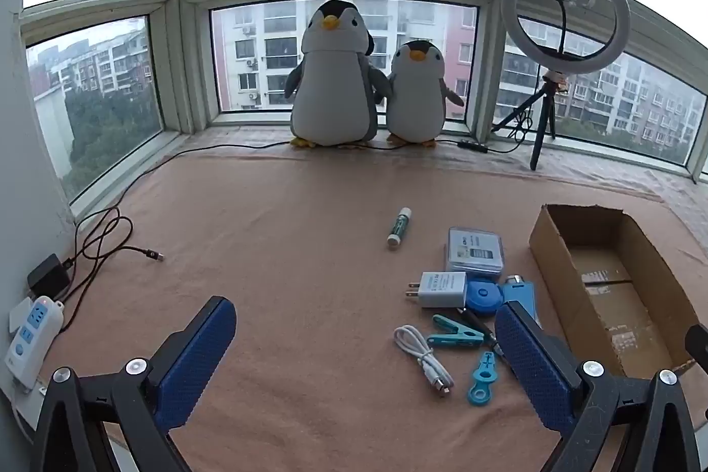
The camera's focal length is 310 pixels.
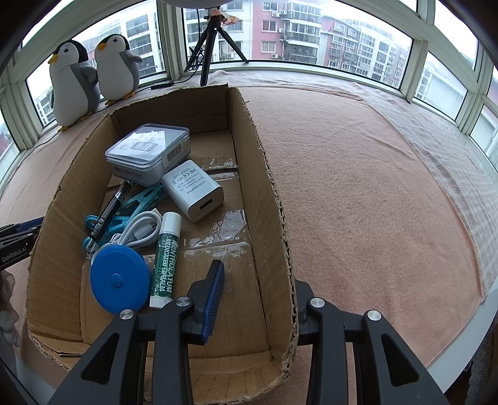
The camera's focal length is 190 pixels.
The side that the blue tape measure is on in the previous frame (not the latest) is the right.
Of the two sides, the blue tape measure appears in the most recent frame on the left.
